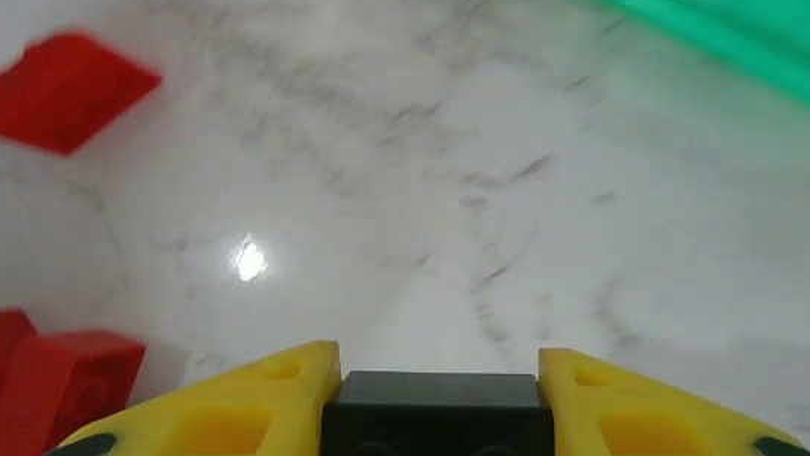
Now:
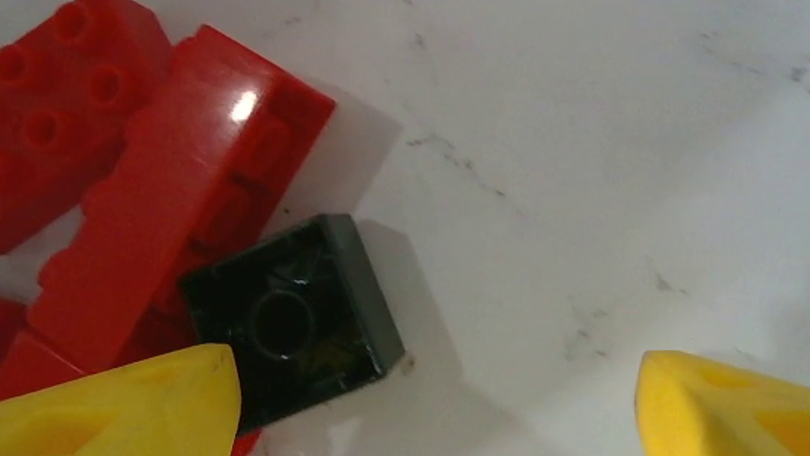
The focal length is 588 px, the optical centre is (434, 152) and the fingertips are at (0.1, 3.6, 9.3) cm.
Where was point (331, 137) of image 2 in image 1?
[147, 369]
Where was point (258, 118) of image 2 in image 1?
[75, 380]
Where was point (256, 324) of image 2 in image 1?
out of view
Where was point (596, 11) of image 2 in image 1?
[295, 246]
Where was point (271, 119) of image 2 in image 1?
[87, 378]
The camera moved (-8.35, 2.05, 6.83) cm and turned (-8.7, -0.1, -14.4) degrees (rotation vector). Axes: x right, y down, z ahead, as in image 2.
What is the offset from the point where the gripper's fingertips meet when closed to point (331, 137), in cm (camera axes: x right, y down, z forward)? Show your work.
In image 1: (147, 369)
Lens distortion: small
With the camera's turn undone = (147, 369) rotated by (8.7, 0.1, 14.4) degrees = (125, 199)
Parallax in x = 125 − 331 = -206 px
Pixels from centre = 125 − 434 = -309 px
Depth = (focal length × move right − pixels from centre × move ahead) / parallax = (588 × (-8.35) − (-309) × 6.83) / (-206) = (-4909.8 − (-2110.47)) / (-206) = -2799.33 / (-206) = 13.6 cm
Right of the camera = (x − centre x) × depth / focal length = (331 − 434) × 13.6 / 588 = -2.4 cm
Down from the camera = (y − centre y) × depth / focal length = (137 − 152) × 13.6 / 588 = -0.3 cm
From the fingertips = (right, down, depth) − fingertips = (-2.4, -0.3, 13.6) − (0.1, 3.6, 9.3) = (-2.5, -3.9, 4.3) cm
Between the fingers? no
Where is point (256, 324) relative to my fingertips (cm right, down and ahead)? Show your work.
In image 1: out of view, so can't triangulate
Estimated depth ≈ 11.0 cm
Right of the camera = (x − centre x) × depth / focal length = (256 − 434) × 11.0 / 588 = -3.3 cm
Down from the camera = (y − centre y) × depth / focal length = (324 − 152) × 11.0 / 588 = 3.2 cm
From the fingertips = (right, down, depth) − fingertips = (-3.3, 3.2, 11.0) − (0.1, 3.6, 9.3) = (-3.4, -0.4, 1.7) cm
Between the fingers? no
